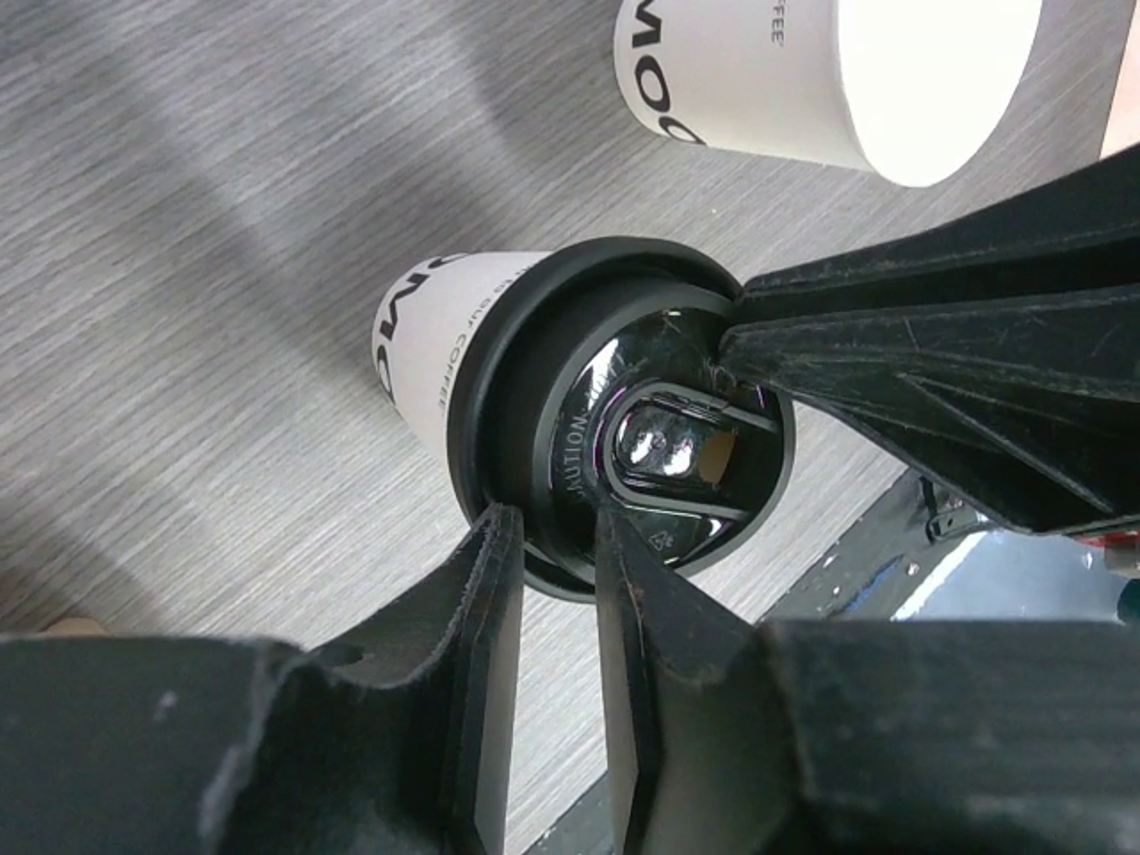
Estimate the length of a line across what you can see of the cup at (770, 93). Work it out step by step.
Real size ≈ 12.4 cm
Endpoints: (622, 93), (1012, 93)
Size in the image = 1012 - 622 = 390 px
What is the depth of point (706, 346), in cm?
15.8
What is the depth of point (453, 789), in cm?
6.7
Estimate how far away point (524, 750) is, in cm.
34.2
